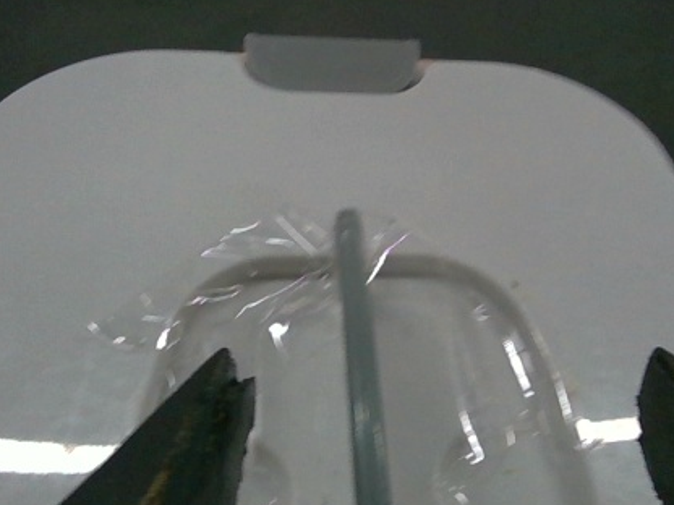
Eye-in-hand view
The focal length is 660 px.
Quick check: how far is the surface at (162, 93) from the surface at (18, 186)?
about 0.057 metres
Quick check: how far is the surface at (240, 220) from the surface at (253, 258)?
about 0.013 metres
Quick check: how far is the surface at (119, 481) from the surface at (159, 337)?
about 0.124 metres
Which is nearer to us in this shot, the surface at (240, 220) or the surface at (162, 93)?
the surface at (240, 220)
